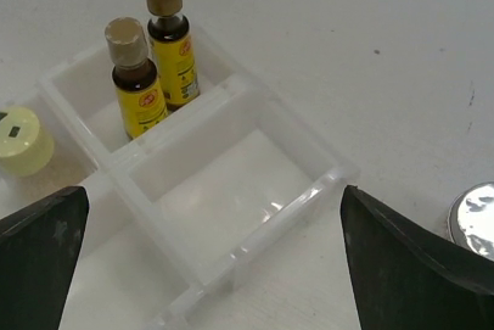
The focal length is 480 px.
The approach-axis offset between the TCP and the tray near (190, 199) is 0.16 meters.
